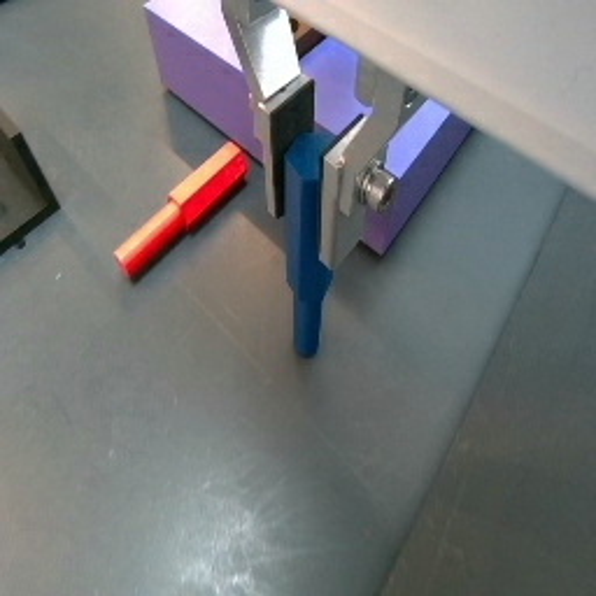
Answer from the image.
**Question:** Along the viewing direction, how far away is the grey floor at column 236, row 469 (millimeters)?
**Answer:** Its depth is about 182 millimeters.

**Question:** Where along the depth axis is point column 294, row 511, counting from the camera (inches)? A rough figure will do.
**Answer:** The depth is 7 inches.

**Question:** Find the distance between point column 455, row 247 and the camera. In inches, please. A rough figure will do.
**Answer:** 10 inches from the camera.

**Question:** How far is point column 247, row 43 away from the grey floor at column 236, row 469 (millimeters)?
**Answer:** About 143 millimeters apart.

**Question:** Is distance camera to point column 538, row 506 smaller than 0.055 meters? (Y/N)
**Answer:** N

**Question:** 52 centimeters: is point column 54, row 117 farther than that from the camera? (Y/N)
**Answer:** N

